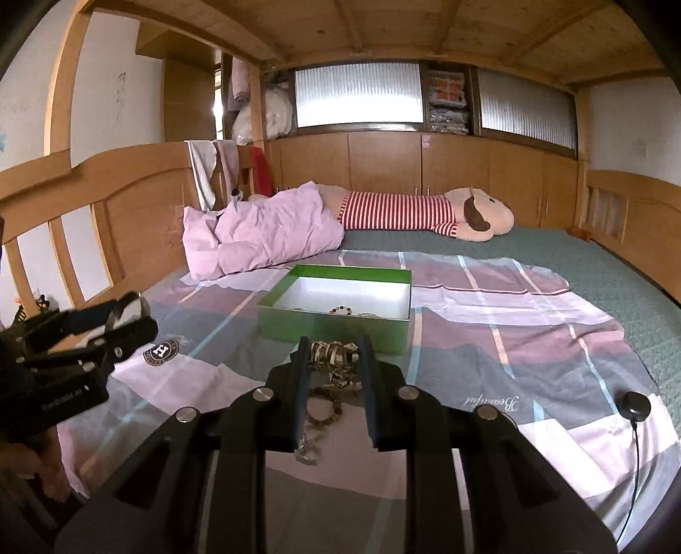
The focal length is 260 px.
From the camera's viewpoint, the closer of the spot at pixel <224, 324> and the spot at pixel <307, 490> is the spot at pixel <307, 490>.
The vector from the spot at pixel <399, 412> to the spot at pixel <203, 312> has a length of 61.6 centimeters.
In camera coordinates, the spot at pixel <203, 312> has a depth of 57.8 centimeters.
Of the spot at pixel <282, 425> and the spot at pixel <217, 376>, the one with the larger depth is the spot at pixel <217, 376>.
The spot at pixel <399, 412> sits 6.9 centimeters from the camera.
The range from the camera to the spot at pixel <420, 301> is 58.1 centimeters.
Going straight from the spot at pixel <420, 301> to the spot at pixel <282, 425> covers 55.8 centimeters.
